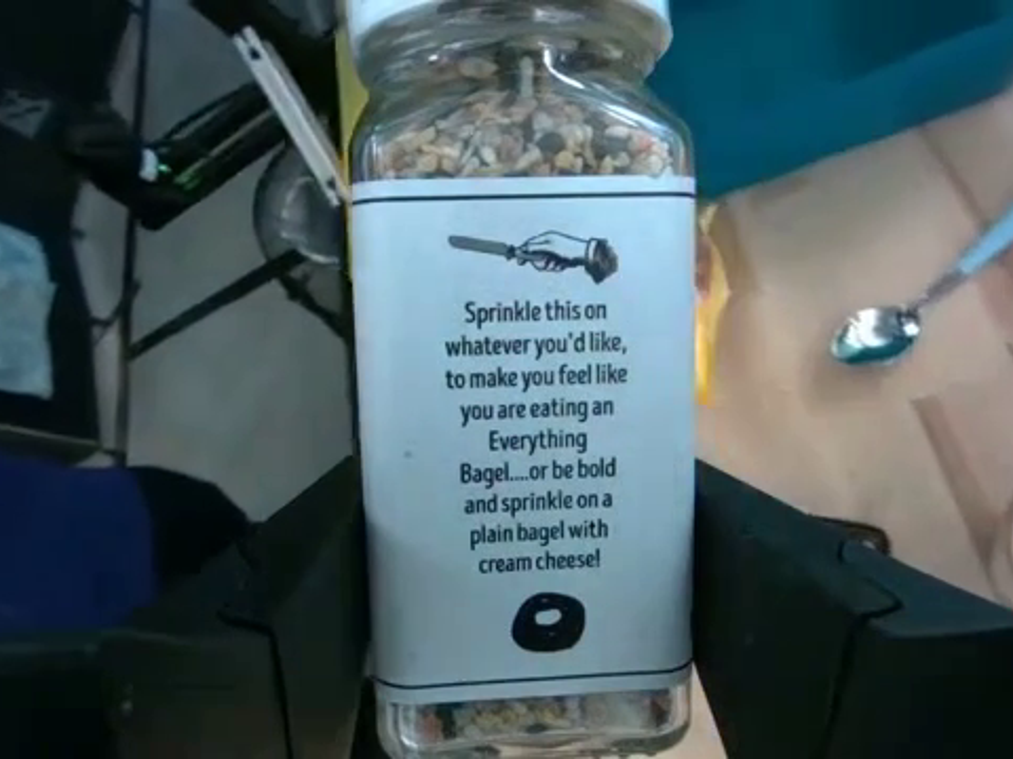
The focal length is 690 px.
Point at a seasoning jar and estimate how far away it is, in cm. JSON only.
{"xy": [518, 359], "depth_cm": 8.4}
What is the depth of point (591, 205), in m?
0.083
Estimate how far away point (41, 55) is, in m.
2.717
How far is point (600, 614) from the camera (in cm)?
8.7
